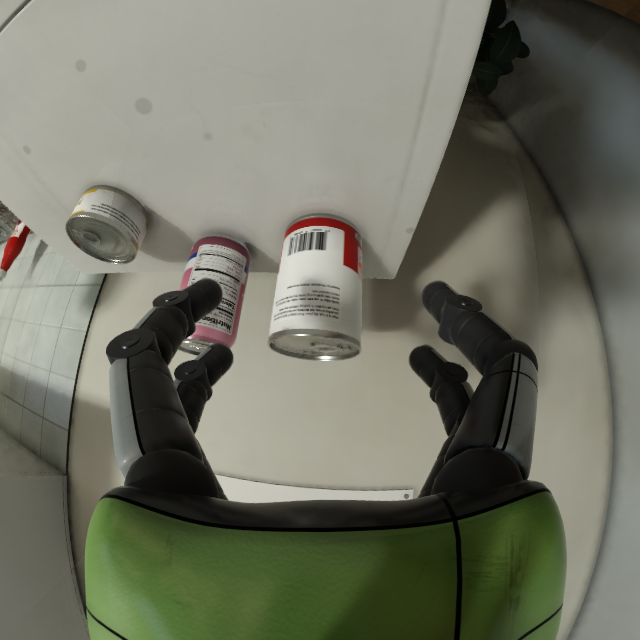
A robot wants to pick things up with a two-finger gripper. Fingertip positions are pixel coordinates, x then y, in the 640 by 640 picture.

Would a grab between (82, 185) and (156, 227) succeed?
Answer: Yes

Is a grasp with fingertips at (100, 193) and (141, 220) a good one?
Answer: No

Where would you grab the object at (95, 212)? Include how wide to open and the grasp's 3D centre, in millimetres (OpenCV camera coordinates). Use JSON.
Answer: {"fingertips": [[80, 187], [153, 228]], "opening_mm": 90, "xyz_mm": [-193, -106, 202]}

